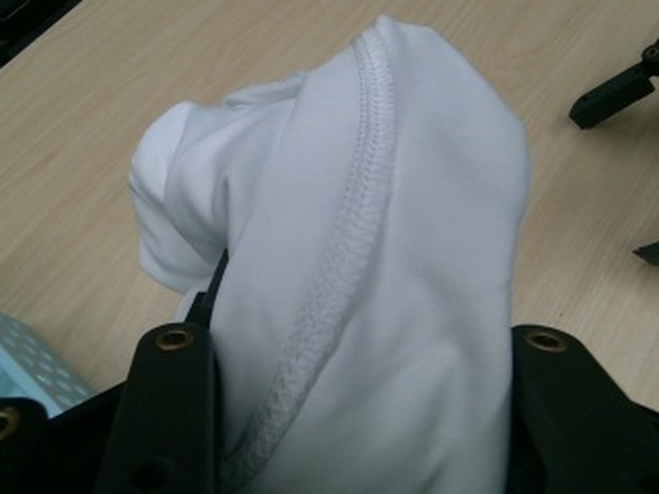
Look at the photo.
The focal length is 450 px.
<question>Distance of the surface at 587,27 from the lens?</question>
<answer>33.3 centimeters</answer>
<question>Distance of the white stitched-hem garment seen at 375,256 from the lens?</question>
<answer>7.2 centimeters</answer>
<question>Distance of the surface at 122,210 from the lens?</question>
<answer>29.0 centimeters</answer>
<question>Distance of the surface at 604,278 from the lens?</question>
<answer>25.6 centimeters</answer>
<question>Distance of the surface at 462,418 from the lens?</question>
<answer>6.9 centimeters</answer>
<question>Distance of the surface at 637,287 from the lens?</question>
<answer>25.3 centimeters</answer>
